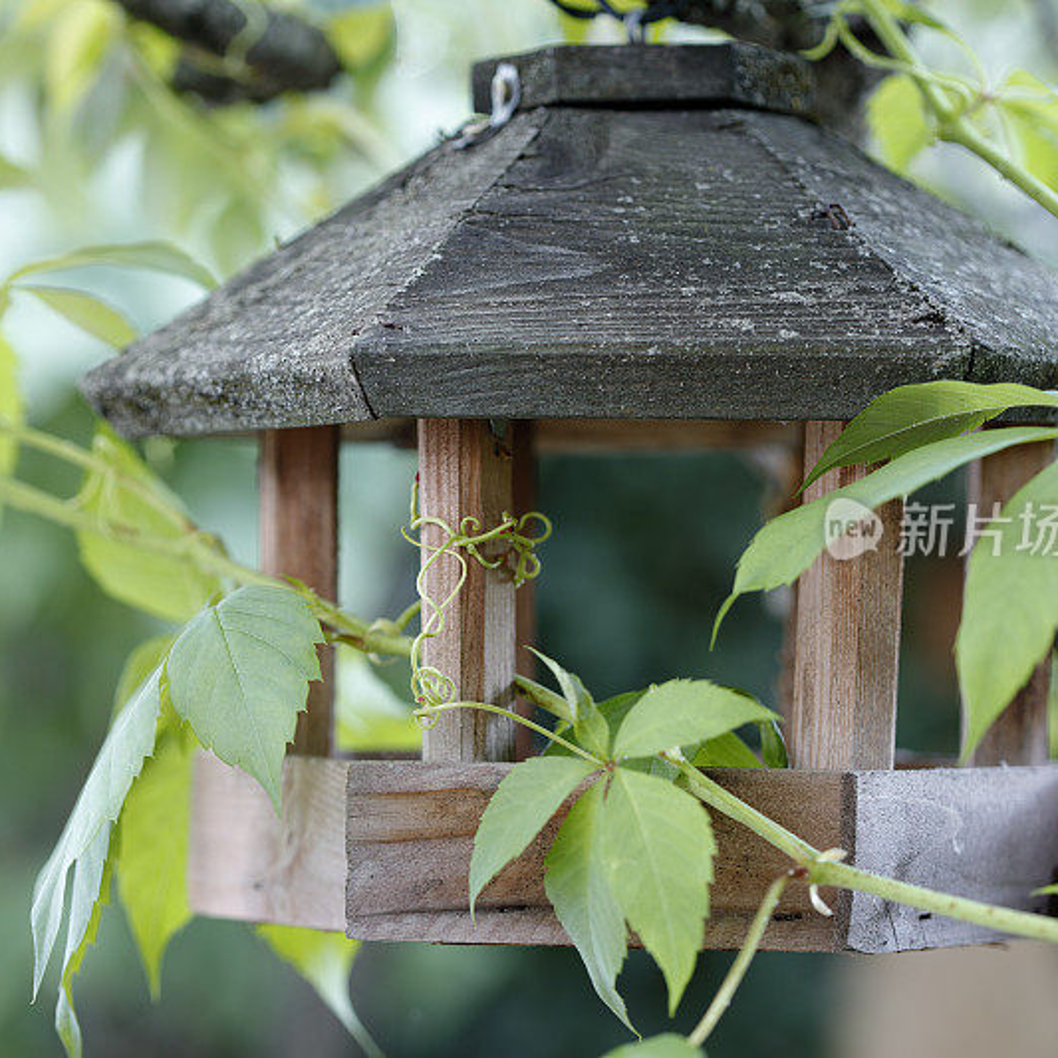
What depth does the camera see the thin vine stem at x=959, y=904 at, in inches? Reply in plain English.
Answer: Seen from the camera, the thin vine stem at x=959, y=904 lies at a depth of 20.2 inches.
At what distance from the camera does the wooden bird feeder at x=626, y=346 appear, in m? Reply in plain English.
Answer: From where the picture was taken, the wooden bird feeder at x=626, y=346 is about 0.535 meters away.
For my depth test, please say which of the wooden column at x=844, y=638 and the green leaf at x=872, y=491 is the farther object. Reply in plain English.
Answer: Ranking the wooden column at x=844, y=638 and the green leaf at x=872, y=491 by depth, the farther comes out as the wooden column.
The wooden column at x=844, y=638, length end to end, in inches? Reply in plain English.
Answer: Judging from the image, the wooden column at x=844, y=638 is about 3.3 inches long.
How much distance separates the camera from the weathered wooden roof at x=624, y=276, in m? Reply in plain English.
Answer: The weathered wooden roof at x=624, y=276 appears at a camera distance of 0.555 meters.
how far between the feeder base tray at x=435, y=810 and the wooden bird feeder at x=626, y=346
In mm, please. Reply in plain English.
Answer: From the feeder base tray at x=435, y=810 to the wooden bird feeder at x=626, y=346 it is 122 millimeters.
